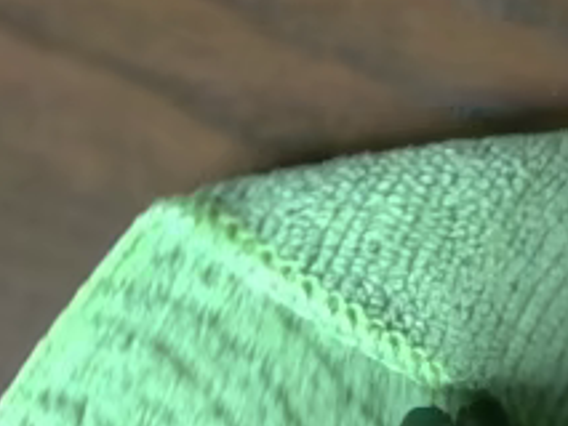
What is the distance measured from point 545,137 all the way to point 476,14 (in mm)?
19

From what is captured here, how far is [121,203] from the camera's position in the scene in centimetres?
13.4

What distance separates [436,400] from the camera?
0.10 meters

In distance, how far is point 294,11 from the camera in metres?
0.12

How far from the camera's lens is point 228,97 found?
4.95 inches

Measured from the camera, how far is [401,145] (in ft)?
0.37

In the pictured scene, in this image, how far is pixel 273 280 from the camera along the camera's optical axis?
115 mm

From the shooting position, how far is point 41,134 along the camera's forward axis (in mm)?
142

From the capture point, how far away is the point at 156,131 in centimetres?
13.1

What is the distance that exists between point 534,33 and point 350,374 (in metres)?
0.05

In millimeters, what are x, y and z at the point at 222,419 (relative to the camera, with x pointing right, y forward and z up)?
(-7, 118, -27)

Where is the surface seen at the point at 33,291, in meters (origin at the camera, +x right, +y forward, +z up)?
(-0.037, 0.141, -0.012)

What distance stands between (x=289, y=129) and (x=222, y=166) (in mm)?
12

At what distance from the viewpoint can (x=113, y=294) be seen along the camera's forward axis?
12.8cm

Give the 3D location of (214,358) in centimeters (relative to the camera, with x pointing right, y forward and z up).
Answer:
(-0.8, 11.9, -1.9)
